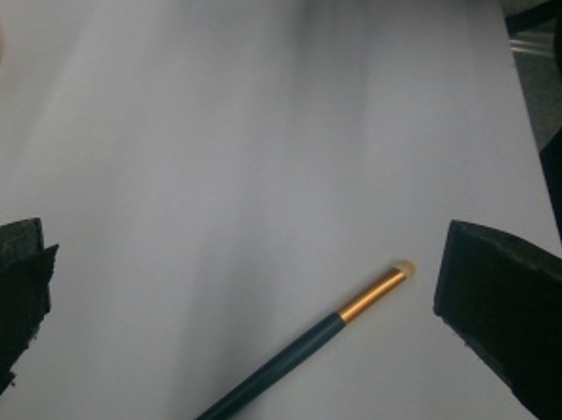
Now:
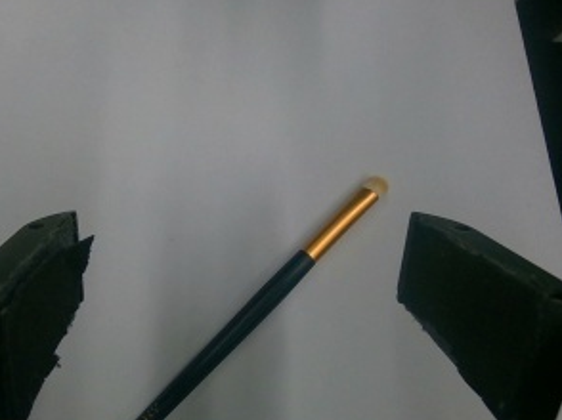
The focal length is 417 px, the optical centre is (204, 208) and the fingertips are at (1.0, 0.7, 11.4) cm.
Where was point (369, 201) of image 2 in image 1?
[398, 279]
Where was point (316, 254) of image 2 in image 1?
[347, 317]
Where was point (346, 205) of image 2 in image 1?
[374, 281]
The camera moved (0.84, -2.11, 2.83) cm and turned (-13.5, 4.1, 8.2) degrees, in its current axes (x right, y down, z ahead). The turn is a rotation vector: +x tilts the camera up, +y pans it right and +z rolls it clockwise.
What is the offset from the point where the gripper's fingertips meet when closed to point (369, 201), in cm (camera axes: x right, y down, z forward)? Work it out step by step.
In image 1: (398, 279)
Lens distortion: small
Corrected for the turn = (398, 279) rotated by (13.5, -4.1, -8.2) degrees = (363, 154)
Disparity in y = 154 − 201 = -47 px
Pixels from centre = 154 − 208 = -54 px
Depth = (focal length × move down − pixels from centre × move ahead) ÷ disparity = (417 × (-2.11) − (-54) × 2.83) ÷ (-47) = (-879.87 − (-152.82)) ÷ (-47) = -727.05 ÷ (-47) = 15.5 cm
Right of the camera = (x − centre x) × depth ÷ focal length = (369 − 204) × 15.5 ÷ 417 = 6.1 cm
Down from the camera = (y − centre y) × depth ÷ focal length = (201 − 208) × 15.5 ÷ 417 = -0.3 cm
Offset = (right, down, depth) − fingertips = (6.1, -0.3, 15.5) − (1.0, 0.7, 11.4) = (5.1, -1.0, 4.1) cm
Between the fingers? no
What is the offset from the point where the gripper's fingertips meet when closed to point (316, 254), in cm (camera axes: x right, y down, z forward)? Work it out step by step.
In image 1: (347, 317)
Lens distortion: small
Corrected for the turn = (347, 317) rotated by (13.5, -4.1, -8.2) degrees = (318, 197)
Disparity in y = 197 − 254 = -57 px
Pixels from centre = 197 − 208 = -11 px
Depth = (focal length × move down − pixels from centre × move ahead) ÷ disparity = (417 × (-2.11) − (-11) × 2.83) ÷ (-57) = (-879.87 − (-31.13)) ÷ (-57) = -848.74 ÷ (-57) = 14.9 cm
Right of the camera = (x − centre x) × depth ÷ focal length = (316 − 204) × 14.9 ÷ 417 = 4.0 cm
Down from the camera = (y − centre y) × depth ÷ focal length = (254 − 208) × 14.9 ÷ 417 = 1.6 cm
Offset = (right, down, depth) − fingertips = (4.0, 1.6, 14.9) − (1.0, 0.7, 11.4) = (3.0, 0.9, 3.5) cm
Between the fingers? no
